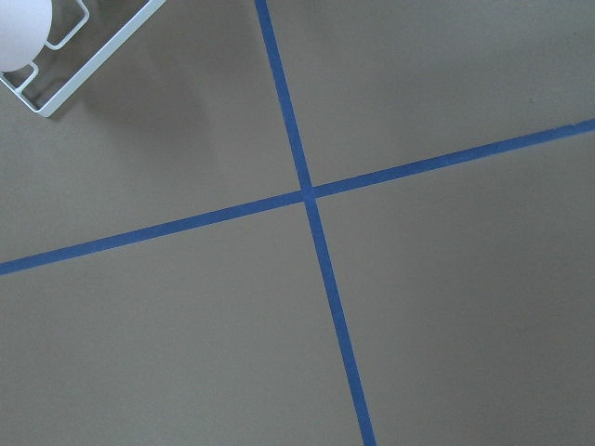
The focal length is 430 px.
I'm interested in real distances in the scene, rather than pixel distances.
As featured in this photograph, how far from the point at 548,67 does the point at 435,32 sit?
0.330 feet

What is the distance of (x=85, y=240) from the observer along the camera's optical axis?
0.36 m

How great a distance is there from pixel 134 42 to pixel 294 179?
18.2 cm

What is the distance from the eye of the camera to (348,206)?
14.28 inches

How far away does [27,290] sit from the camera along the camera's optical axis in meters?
0.36

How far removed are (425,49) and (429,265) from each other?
0.18 meters

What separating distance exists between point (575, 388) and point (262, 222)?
0.955 feet

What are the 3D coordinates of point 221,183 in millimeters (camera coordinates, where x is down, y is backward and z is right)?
(-36, -365, -64)

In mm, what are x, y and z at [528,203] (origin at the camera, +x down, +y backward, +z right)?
(-18, -361, 192)

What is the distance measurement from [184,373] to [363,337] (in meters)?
0.15

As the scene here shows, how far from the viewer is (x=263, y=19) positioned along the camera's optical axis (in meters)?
0.37

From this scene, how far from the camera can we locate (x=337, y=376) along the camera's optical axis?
35.5 centimetres

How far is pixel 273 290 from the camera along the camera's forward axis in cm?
36.0

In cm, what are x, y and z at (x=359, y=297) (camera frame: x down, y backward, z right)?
(6.0, -35.9, 5.1)

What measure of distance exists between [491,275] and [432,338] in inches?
2.81

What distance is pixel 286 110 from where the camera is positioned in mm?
367

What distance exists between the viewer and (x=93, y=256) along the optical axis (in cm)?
36.3

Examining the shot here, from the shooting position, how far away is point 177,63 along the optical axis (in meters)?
0.37
